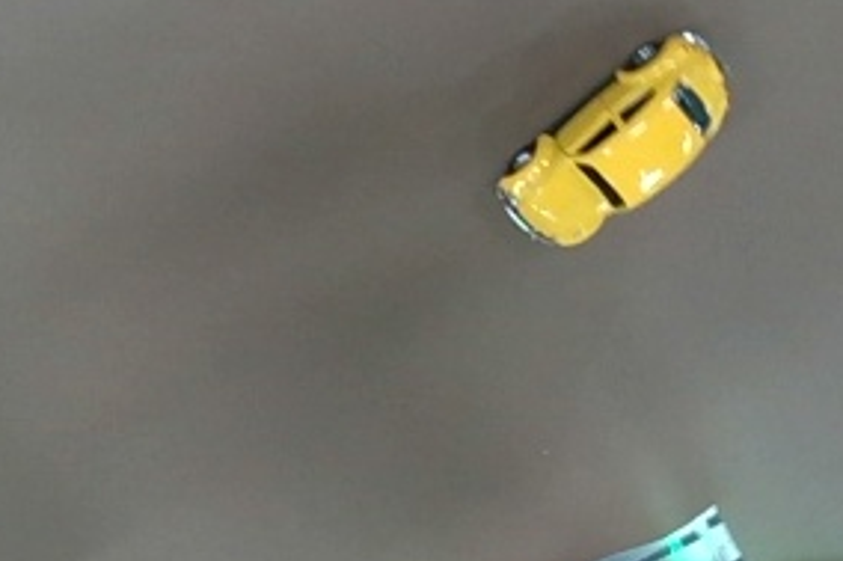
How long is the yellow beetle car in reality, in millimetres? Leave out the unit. 111
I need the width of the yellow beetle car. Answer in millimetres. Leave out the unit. 49
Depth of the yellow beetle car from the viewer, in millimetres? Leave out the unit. 479
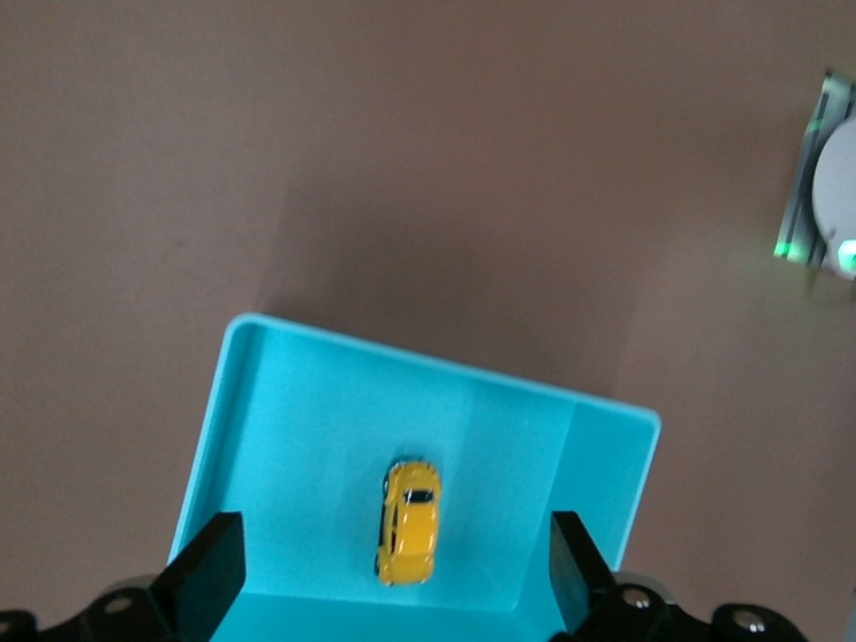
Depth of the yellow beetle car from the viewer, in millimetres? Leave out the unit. 406
